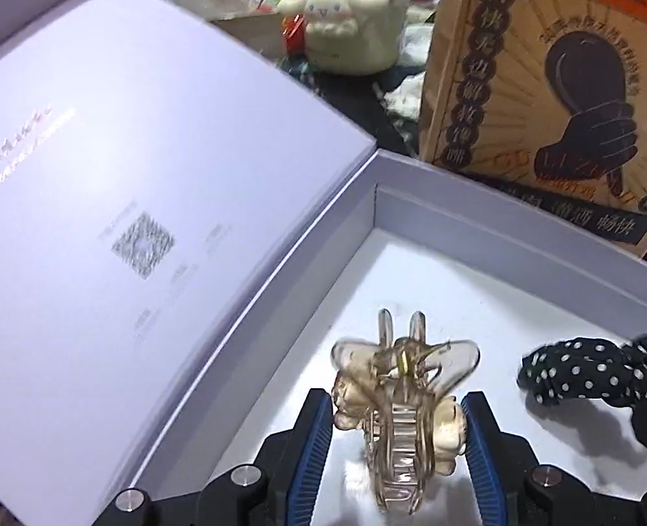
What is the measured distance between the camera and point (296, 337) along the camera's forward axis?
19.2cm

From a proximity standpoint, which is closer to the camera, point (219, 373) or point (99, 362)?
point (99, 362)

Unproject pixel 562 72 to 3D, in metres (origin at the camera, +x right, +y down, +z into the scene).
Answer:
(0.095, -0.084, 0.131)

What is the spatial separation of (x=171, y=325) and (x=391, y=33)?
29.7 centimetres

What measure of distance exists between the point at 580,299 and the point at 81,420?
230 mm

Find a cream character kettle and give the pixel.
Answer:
(356, 2)

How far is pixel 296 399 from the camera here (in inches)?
6.89

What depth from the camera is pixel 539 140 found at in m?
0.159

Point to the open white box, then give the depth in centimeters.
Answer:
(556, 242), 16.5 centimeters

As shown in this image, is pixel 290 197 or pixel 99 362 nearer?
pixel 99 362

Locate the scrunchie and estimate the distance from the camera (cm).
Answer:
(602, 371), 11.7 cm

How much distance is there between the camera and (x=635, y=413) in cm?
9.4

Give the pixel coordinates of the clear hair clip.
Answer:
[404, 416]

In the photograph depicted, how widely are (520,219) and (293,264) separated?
0.348 feet

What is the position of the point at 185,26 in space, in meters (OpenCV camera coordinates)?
(-0.080, -0.128, 0.180)

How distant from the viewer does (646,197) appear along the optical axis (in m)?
0.156

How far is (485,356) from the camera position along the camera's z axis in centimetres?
17.8

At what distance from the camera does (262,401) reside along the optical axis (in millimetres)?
175

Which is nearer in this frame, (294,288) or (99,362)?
(99,362)

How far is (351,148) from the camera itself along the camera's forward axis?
18.3 cm

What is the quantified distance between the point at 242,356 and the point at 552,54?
0.575 ft
